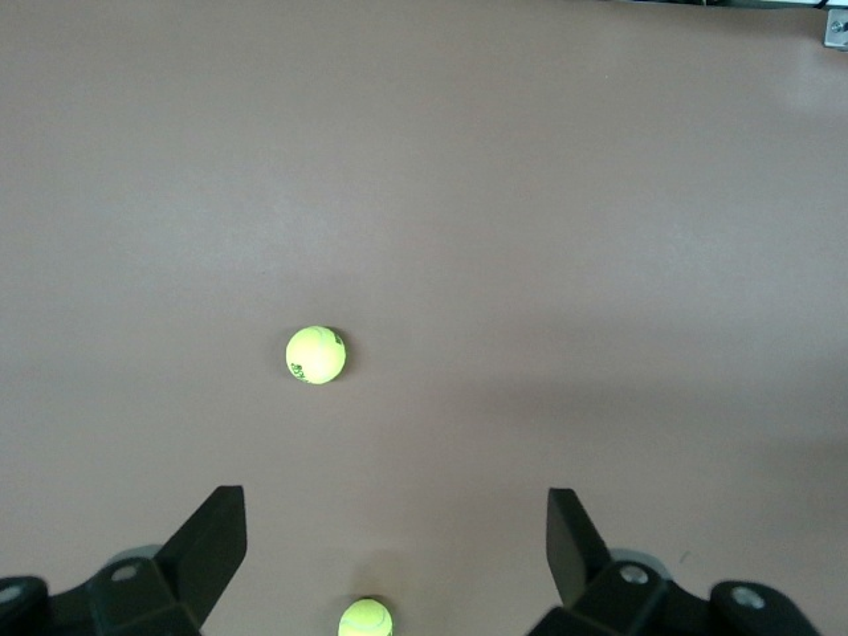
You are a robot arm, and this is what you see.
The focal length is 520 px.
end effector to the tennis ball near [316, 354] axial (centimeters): 42
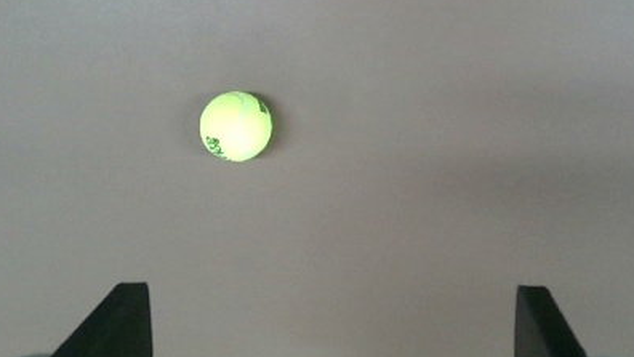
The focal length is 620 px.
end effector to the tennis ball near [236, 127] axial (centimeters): 42
